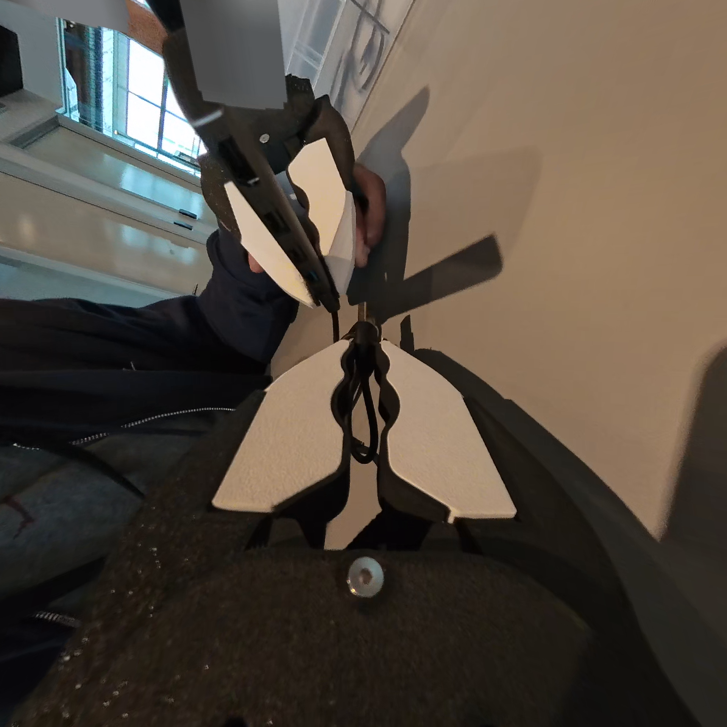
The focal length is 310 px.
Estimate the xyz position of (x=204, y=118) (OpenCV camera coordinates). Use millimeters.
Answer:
(-31, -48, 59)

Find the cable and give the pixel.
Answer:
(367, 413)

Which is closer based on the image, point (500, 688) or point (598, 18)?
point (500, 688)

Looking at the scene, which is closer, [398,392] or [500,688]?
[500,688]

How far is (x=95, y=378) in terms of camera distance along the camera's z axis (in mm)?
292

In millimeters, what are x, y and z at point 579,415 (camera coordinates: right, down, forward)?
(66, 16, 93)

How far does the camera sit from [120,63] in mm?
3598

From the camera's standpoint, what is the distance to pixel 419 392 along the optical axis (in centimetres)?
9.8

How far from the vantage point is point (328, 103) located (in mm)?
181

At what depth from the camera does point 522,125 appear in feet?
0.439

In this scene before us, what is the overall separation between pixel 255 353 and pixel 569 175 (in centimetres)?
37.4

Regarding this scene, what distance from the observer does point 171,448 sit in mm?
296

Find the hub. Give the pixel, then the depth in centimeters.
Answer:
(271, 220), 9.4 centimeters

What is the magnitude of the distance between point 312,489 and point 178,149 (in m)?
5.405

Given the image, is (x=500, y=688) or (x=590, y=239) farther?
(x=590, y=239)

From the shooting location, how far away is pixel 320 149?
0.568 feet

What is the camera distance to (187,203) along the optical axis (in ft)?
10.838

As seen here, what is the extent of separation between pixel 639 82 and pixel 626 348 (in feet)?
0.284

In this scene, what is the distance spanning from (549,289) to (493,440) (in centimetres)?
6.3
